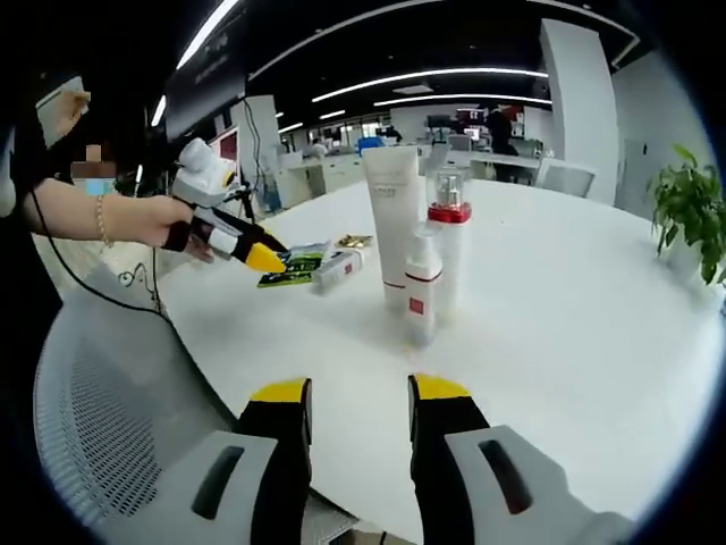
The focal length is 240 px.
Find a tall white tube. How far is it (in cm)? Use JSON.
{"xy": [391, 167], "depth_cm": 21.7}
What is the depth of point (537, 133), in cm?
363.1
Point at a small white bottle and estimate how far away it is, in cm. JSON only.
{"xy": [424, 269], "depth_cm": 19.2}
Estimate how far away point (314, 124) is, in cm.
476.8
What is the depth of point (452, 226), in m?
0.201
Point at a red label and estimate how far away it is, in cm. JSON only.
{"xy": [414, 305], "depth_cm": 21.5}
